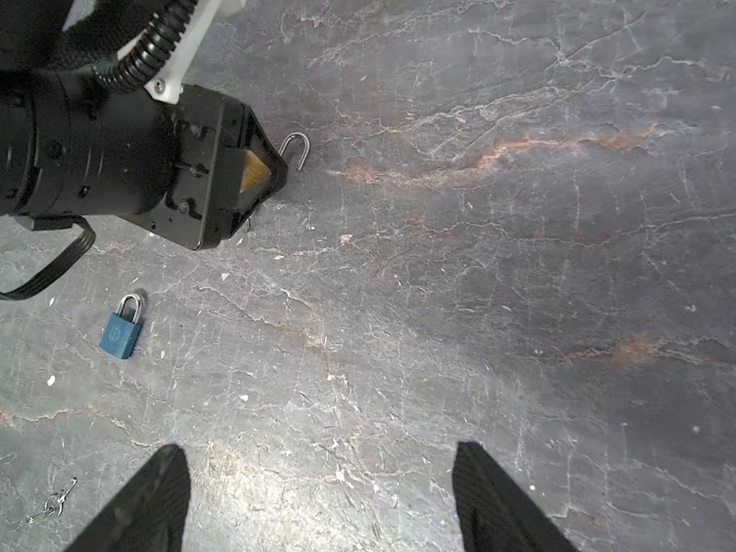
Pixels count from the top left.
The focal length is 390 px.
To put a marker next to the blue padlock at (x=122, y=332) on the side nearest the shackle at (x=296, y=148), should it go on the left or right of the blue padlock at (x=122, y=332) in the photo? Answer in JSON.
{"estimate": "right"}

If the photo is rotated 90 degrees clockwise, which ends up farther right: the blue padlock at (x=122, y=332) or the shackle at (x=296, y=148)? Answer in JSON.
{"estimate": "the shackle"}

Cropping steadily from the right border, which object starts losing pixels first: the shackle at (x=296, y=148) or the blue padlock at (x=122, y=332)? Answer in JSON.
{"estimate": "the shackle"}

